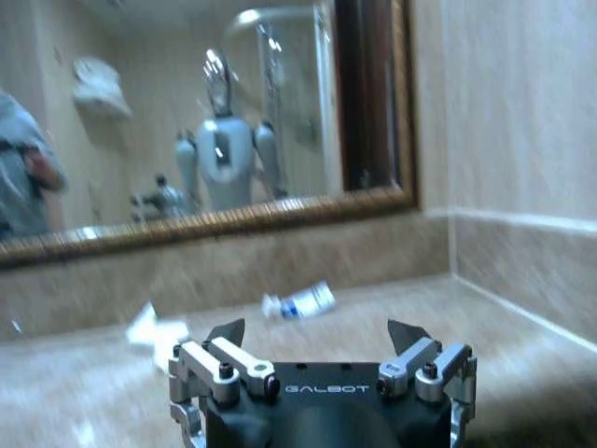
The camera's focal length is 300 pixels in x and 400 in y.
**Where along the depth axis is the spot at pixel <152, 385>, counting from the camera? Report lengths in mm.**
Approximately 477mm

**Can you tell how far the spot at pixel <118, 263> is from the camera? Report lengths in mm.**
Approximately 699mm

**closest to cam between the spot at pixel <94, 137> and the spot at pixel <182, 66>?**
The spot at pixel <94, 137>

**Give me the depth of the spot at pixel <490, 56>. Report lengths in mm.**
Approximately 576mm

